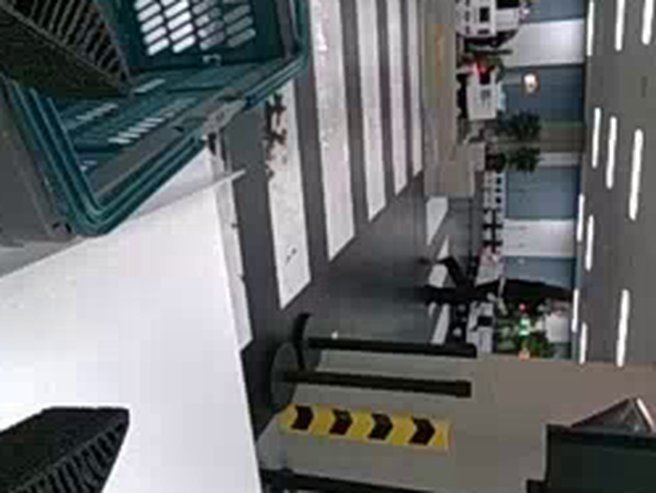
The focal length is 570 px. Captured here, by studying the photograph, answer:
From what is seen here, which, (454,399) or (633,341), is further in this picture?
(633,341)

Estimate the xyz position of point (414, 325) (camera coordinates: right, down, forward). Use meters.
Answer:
(0.978, 0.887, 6.383)

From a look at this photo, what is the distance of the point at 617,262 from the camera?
29.759 ft

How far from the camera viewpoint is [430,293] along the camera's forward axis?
747.7 cm

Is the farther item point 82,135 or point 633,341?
point 633,341

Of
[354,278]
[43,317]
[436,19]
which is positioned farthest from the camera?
[436,19]

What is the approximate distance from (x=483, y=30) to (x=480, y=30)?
0.040 meters

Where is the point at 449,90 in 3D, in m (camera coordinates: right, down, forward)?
(1.529, -1.958, 7.176)

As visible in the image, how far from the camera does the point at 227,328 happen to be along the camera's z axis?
2.200 feet

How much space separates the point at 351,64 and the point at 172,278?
3416 mm

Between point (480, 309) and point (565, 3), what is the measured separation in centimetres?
806.8

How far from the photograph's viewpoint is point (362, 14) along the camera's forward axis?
3.989m

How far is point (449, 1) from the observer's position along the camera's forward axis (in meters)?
7.115

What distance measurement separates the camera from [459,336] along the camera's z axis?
9.503m

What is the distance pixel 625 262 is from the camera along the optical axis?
847.7 cm

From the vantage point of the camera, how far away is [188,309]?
0.593 metres

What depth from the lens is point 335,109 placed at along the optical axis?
3.447 metres

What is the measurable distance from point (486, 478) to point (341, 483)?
0.983 m

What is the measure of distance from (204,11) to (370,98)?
12.694 ft

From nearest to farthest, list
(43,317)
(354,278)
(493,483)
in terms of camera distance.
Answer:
(43,317) → (493,483) → (354,278)

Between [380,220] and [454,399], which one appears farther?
[380,220]

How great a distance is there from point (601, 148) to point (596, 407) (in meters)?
9.590

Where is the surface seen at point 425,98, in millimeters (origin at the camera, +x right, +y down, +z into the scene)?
(1132, -1708, 6604)
